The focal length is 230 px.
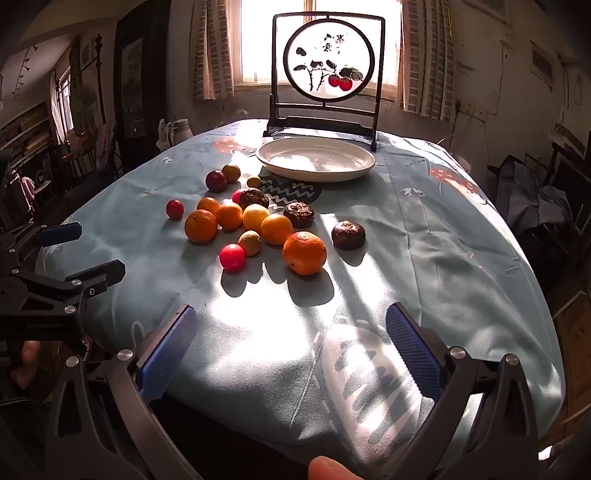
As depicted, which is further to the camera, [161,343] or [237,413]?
[237,413]

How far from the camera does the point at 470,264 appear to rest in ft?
0.74

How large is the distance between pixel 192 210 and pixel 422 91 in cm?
113.8

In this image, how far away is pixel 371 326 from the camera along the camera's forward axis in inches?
7.27

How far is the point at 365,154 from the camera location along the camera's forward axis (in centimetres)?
48.8

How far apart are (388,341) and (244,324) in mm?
126

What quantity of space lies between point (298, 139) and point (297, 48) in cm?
36.0

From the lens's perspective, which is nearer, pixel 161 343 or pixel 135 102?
pixel 161 343

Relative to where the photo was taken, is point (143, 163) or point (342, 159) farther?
point (143, 163)

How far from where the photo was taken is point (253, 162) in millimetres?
500

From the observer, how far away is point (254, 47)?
1.05 meters

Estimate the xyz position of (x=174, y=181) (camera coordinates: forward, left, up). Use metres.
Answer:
(0.432, 0.255, 0.129)

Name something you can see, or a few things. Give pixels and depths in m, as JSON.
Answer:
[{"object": "pale jug", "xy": [181, 130], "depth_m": 1.041}, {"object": "plate", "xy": [315, 158], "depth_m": 0.506}, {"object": "dark wrinkled fruit", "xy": [348, 235], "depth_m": 0.266}]

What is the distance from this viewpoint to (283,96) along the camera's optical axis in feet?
3.87

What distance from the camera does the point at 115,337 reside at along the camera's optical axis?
6.18 inches

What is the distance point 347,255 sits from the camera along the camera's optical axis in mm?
264

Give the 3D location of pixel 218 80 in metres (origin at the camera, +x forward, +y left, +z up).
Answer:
(1.108, 0.466, 1.005)

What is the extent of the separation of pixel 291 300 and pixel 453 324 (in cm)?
17.0
